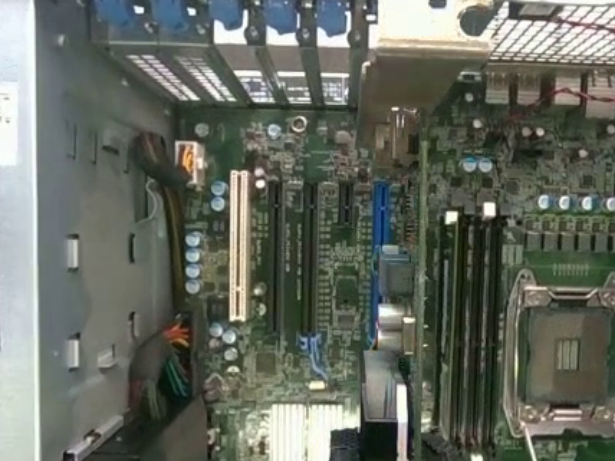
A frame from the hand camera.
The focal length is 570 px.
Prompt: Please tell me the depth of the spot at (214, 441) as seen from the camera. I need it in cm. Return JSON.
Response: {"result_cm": 33.8}

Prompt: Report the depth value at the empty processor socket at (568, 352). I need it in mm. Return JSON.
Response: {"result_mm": 325}

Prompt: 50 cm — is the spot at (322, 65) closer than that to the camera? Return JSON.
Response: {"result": true}

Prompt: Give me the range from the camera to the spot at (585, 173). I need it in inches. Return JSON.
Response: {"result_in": 12.9}

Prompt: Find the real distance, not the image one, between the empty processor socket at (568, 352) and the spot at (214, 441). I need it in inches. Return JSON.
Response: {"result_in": 8.7}

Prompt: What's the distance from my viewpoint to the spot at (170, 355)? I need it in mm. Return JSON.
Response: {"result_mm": 296}

